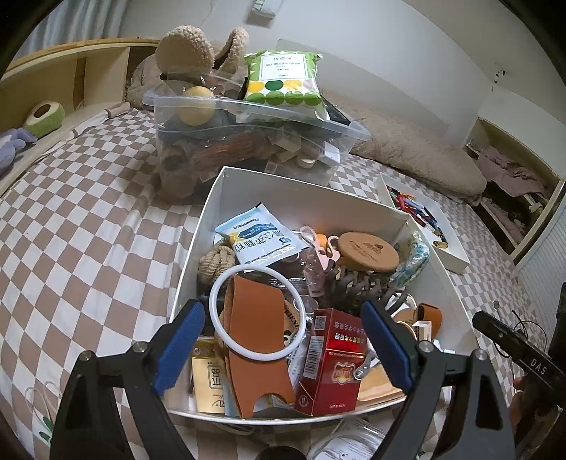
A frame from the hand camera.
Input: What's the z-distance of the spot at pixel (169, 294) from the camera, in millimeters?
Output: 227 mm
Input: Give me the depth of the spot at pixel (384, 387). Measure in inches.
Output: 6.2 in
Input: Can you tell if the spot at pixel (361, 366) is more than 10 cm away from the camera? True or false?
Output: true
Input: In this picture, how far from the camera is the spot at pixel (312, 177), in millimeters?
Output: 392 mm
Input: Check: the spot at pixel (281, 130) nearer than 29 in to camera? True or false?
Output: true
